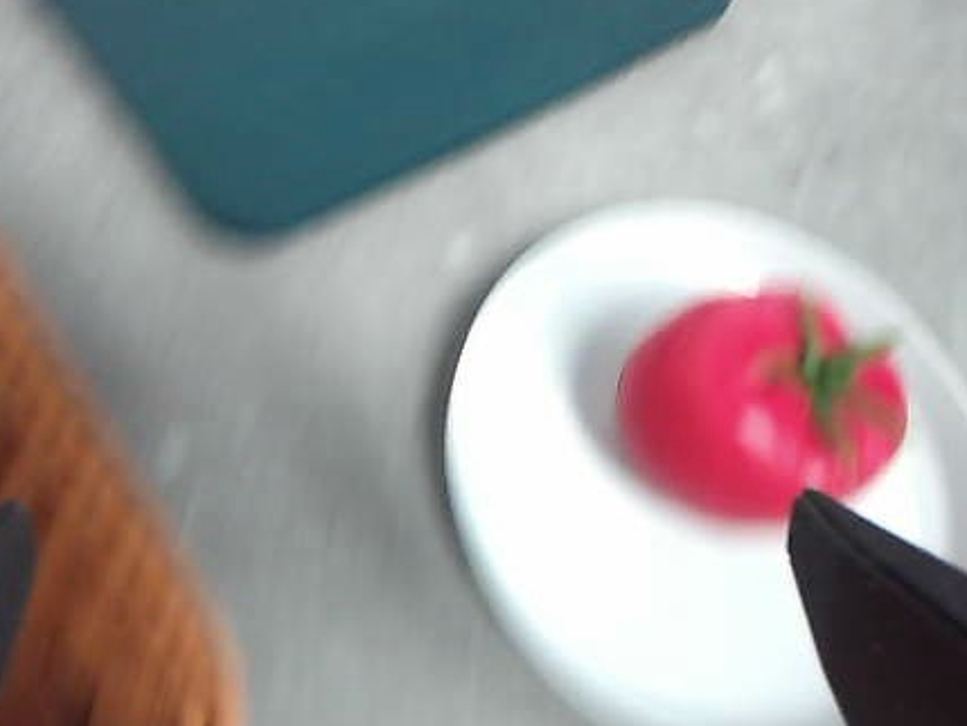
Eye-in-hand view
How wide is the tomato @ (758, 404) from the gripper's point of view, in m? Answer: 0.082 m.
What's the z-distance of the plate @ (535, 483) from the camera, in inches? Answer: 13.0 in.
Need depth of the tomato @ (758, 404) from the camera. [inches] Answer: 11.2 in.
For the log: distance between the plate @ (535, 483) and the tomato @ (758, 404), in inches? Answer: 3.1 in.
